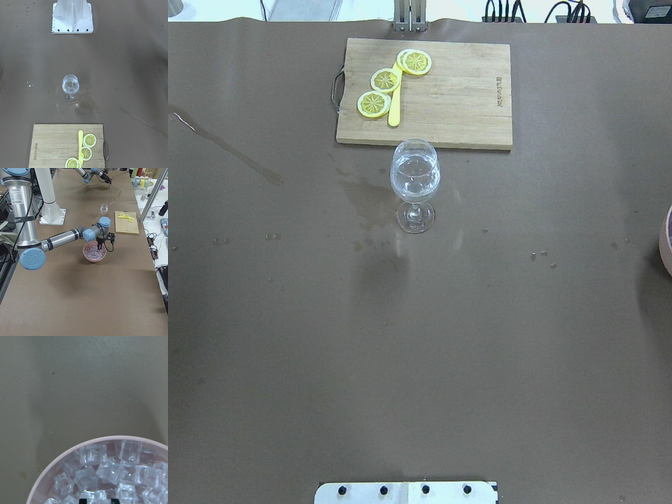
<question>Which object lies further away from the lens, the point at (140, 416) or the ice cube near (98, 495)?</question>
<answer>point at (140, 416)</answer>
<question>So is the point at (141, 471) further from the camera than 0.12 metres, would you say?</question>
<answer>Yes</answer>
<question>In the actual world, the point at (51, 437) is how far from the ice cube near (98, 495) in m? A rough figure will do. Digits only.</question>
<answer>0.12</answer>
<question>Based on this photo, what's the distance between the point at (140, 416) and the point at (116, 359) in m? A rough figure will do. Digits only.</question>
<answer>0.09</answer>
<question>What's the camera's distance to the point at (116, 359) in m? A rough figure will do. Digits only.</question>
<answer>0.25</answer>
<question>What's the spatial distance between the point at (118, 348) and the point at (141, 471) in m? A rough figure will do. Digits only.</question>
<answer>0.18</answer>
